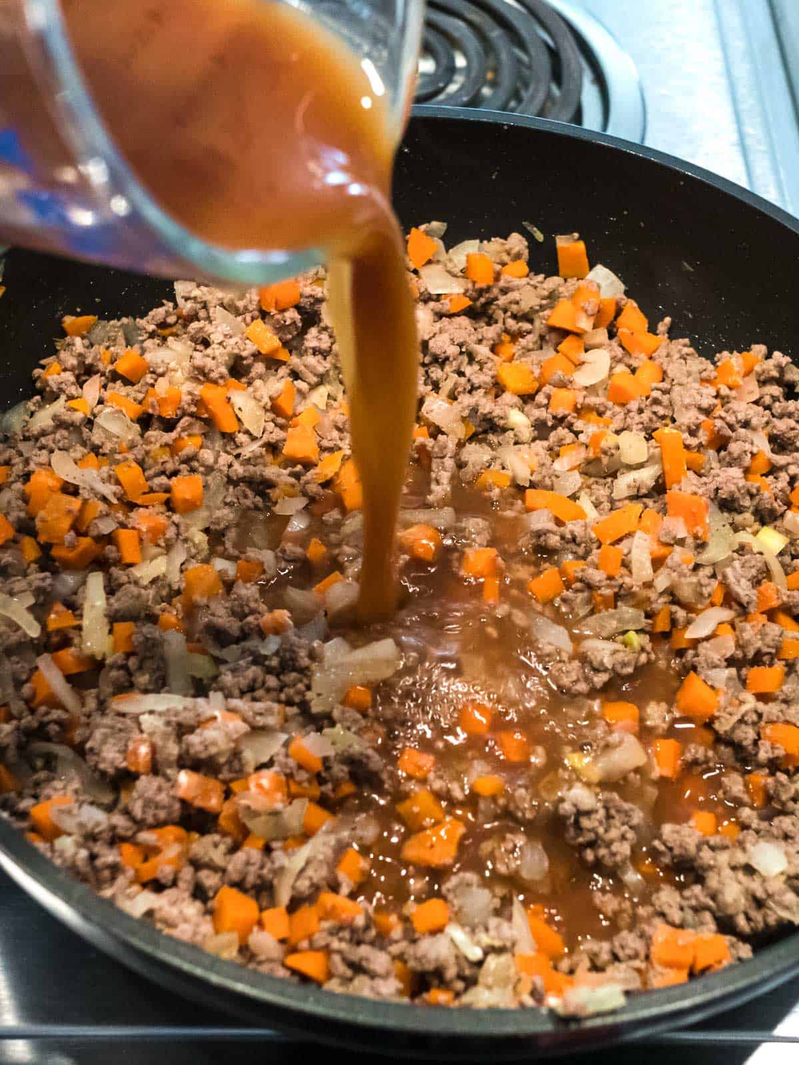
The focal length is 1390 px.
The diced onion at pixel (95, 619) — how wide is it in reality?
7 mm

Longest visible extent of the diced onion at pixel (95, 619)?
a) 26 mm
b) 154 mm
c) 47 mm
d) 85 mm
a

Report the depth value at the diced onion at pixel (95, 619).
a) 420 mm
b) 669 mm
a

